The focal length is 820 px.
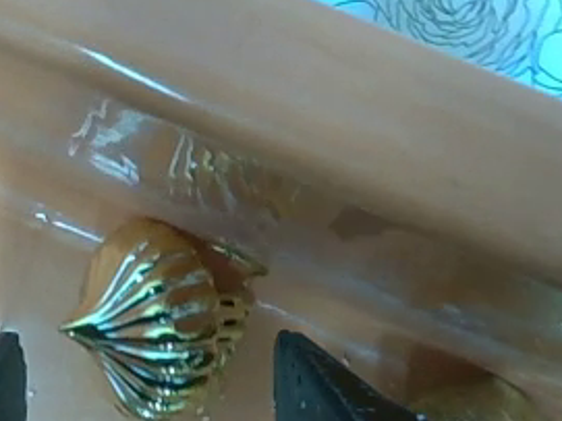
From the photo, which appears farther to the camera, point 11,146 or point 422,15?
point 422,15

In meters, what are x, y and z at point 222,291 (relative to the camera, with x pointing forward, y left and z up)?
(0.160, 0.012, -0.016)

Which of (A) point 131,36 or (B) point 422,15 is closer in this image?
(A) point 131,36

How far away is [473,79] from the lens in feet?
0.259

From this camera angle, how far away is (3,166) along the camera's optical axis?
0.559 feet

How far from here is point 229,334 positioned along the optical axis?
163mm

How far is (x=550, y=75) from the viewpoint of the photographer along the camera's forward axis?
0.185 metres

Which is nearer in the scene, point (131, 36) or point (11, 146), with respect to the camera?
point (131, 36)

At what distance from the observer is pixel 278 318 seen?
0.571 ft

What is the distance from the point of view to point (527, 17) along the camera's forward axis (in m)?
0.185

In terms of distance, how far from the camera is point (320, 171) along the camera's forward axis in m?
0.080

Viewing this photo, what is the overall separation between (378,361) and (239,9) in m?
0.111

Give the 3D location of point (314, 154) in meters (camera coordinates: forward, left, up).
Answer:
(0.079, -0.003, 0.005)

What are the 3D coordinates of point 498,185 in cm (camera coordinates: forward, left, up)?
(7.7, -1.9, 0.2)

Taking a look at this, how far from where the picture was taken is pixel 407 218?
0.082 m

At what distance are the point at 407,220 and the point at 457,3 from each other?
0.115 metres

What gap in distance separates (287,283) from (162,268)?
0.096ft

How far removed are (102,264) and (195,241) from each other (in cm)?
1.9

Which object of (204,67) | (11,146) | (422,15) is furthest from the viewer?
(422,15)

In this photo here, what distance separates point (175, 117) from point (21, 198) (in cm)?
10.5

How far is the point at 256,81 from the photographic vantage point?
77 mm

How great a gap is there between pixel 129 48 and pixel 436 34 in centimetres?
12.0

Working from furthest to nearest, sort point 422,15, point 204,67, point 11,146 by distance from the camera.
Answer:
point 422,15, point 11,146, point 204,67
